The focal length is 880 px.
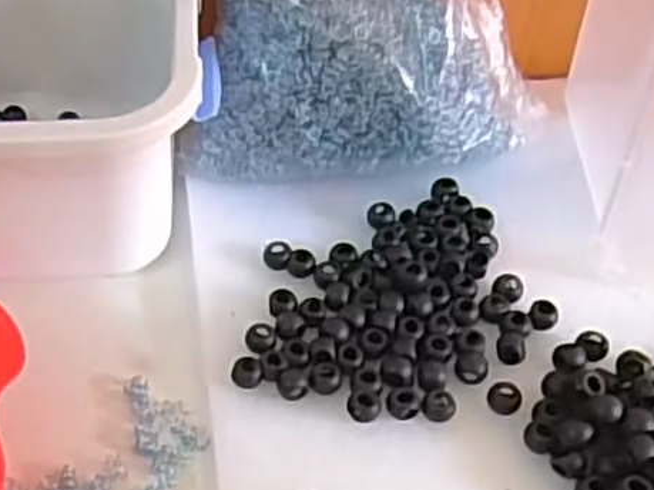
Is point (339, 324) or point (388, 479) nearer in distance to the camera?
point (388, 479)

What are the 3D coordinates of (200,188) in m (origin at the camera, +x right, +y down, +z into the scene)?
(-0.075, -0.033, 0.514)

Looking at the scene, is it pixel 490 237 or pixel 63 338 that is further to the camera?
pixel 490 237

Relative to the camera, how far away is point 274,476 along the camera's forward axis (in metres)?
0.394

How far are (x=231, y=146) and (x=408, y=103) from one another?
0.100 m

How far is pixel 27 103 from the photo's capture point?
561 mm

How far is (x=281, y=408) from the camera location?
0.418m

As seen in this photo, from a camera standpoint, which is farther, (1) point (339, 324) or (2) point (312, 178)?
(2) point (312, 178)

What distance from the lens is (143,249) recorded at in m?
0.479

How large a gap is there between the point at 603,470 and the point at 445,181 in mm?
192

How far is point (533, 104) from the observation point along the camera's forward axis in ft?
1.880

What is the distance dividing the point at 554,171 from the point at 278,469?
0.262m

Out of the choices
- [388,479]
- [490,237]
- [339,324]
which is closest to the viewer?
[388,479]

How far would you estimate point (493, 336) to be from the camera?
45.2cm

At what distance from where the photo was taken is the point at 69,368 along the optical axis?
17.34 inches

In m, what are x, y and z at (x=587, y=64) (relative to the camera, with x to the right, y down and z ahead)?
(0.154, -0.107, 0.561)

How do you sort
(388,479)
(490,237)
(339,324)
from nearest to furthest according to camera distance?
(388,479) < (339,324) < (490,237)

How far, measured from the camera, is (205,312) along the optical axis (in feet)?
1.506

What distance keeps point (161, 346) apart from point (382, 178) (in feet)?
0.545

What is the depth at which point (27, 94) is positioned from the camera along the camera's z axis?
0.558 meters

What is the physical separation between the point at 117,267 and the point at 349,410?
15.6 centimetres

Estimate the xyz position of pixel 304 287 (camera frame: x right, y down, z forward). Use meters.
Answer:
(-0.013, 0.022, 0.465)

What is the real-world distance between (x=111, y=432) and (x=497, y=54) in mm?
309
